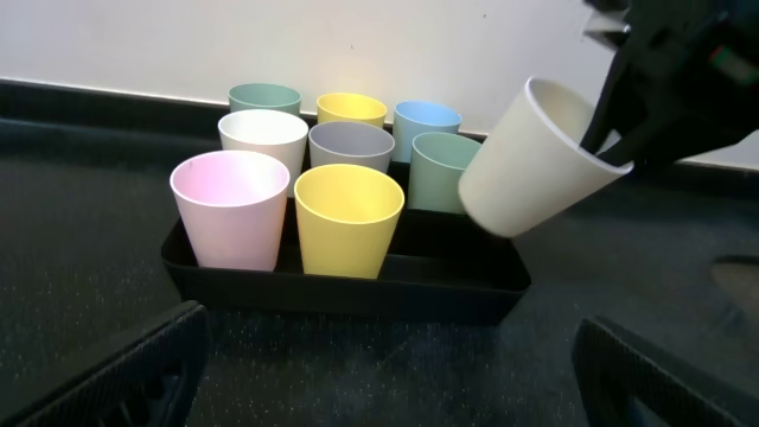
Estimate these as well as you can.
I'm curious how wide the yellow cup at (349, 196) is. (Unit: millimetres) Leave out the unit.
64
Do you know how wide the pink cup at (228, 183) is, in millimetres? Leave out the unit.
66
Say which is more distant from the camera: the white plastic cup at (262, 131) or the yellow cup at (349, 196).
white plastic cup
